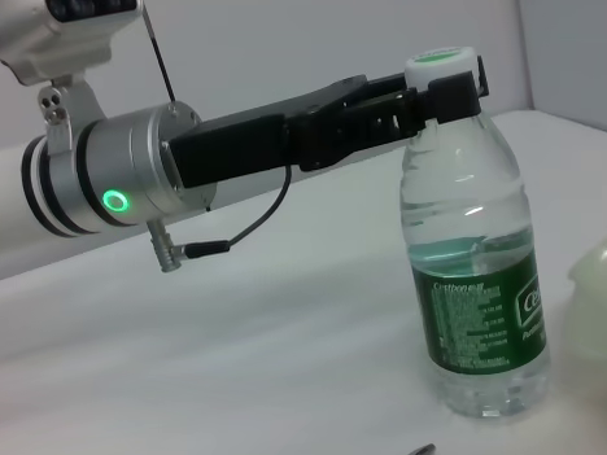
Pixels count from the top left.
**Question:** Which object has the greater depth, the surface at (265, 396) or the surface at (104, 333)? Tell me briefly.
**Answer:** That would be the surface at (104, 333).

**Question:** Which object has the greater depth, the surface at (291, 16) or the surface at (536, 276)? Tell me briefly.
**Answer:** That would be the surface at (291, 16).

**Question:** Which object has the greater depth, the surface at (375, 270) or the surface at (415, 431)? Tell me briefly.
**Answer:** That would be the surface at (375, 270).

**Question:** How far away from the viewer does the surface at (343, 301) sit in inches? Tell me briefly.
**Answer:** The camera is 21 in from the surface at (343, 301).

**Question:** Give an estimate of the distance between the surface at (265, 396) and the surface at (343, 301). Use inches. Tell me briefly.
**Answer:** My estimate is 4 in.

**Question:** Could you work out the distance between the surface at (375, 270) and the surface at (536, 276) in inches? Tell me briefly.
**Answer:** ~8 in

